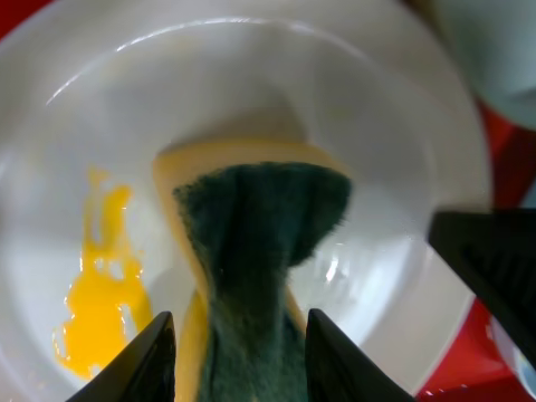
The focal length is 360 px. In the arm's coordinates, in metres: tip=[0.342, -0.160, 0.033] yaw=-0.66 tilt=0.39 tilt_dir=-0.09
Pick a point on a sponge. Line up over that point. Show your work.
Sponge: at (254, 193)
Spot straight below the gripper: (234, 319)
Error right in the image ≈ 0.006 m
Error up in the image ≈ 0.035 m
Image right, in the arm's axes = (cos(yaw), sin(yaw)) = (cos(-0.66), sin(-0.66)) = (0.790, -0.613)
Image up, in the arm's axes = (-sin(yaw), cos(yaw)) = (0.613, 0.790)
Move = error right × image right + error up × image up = 0.006 × (0.790, -0.613) + 0.035 × (0.613, 0.790) = (0.026, 0.024) m
New position = tip + move = (0.342, -0.160) + (0.026, 0.024) = (0.368, -0.136) m
Distance to move = √(0.026² + 0.024²) = 0.035 m
Already lined up (within 0.02 m)? 0.035 ≥ 0.02, so no
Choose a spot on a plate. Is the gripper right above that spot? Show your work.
Plate: at (116, 78)
Spot straight below the gripper: (234, 319)
Error right in the image ≈ -0.025 m
Error up in the image ≈ 0.064 m
Image right, in the arm's axes = (cos(yaw), sin(yaw)) = (cos(-0.66), sin(-0.66)) = (0.790, -0.613)
Image up, in the arm's axes = (-sin(yaw), cos(yaw)) = (0.613, 0.790)
Move = error right × image right + error up × image up = -0.025 × (0.790, -0.613) + 0.064 × (0.613, 0.790) = (0.019, 0.066) m
New position = tip + move = (0.342, -0.160) + (0.019, 0.066) = (0.361, -0.094) m
Distance to move = √(0.019² + 0.066²) = 0.069 m
Lined up (within 0.02 m)? 0.069 ≥ 0.02, so no
